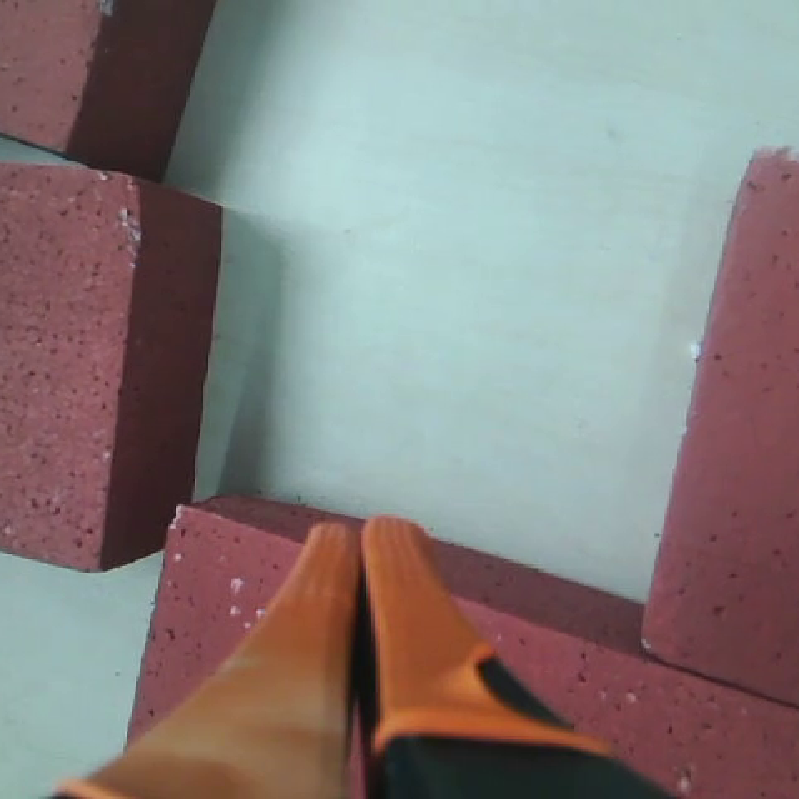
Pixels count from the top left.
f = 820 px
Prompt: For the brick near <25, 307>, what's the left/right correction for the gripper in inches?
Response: 4.0 in left.

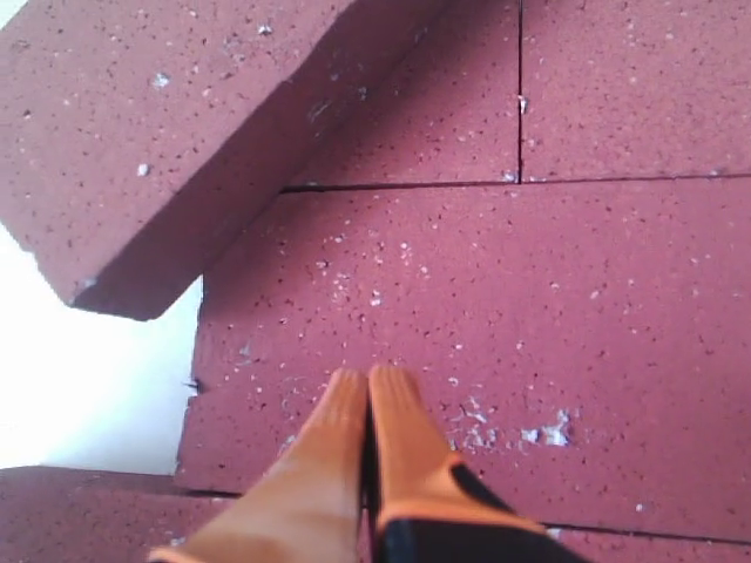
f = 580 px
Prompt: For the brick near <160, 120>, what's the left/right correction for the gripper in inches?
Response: 2.9 in left.

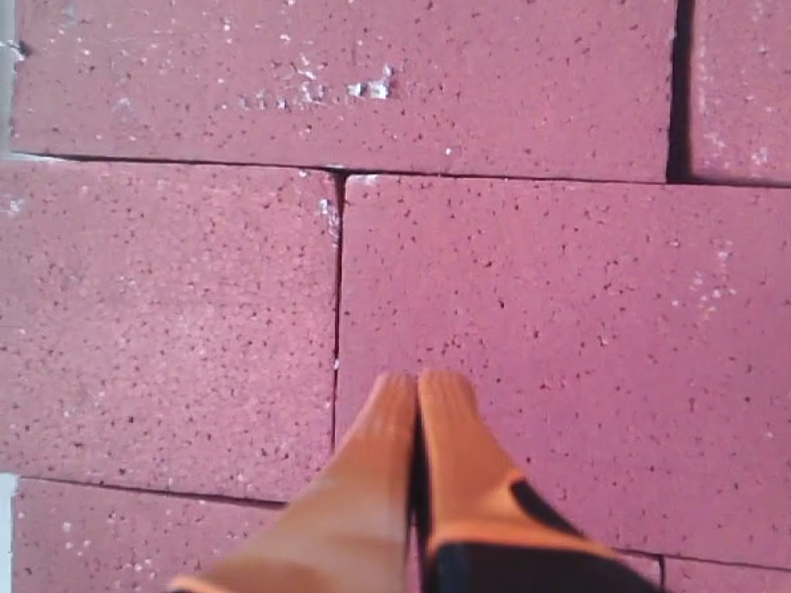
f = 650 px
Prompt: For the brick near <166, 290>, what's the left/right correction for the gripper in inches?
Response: 3.6 in left.

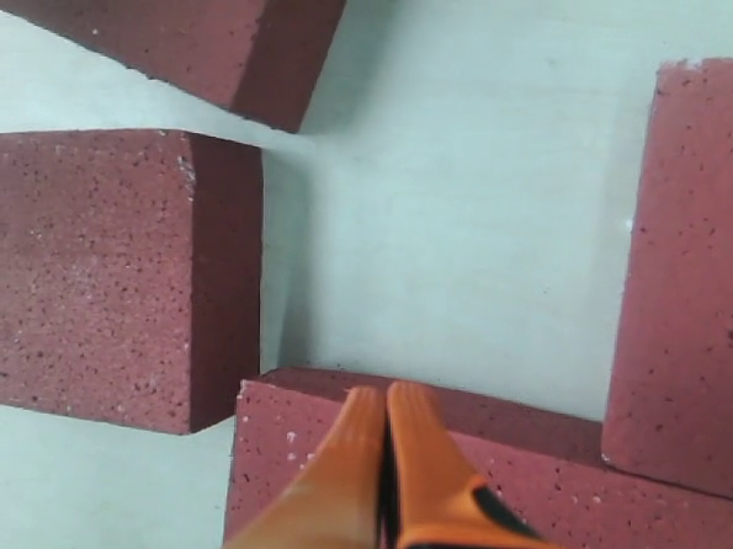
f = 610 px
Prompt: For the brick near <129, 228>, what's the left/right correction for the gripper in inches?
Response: 4.0 in left.

